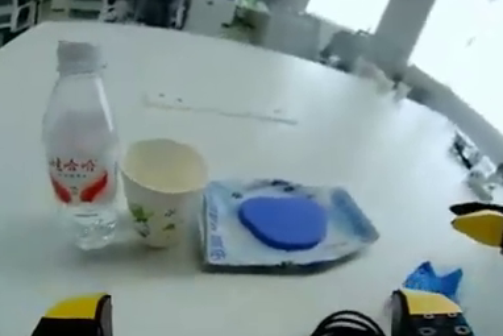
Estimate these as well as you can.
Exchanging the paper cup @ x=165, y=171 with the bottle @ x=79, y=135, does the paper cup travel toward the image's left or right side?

Left

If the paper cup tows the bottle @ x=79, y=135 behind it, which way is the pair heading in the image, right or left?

Right

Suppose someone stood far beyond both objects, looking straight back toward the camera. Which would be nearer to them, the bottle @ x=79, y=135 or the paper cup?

The paper cup

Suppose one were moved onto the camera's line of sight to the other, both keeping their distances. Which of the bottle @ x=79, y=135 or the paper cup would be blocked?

The paper cup

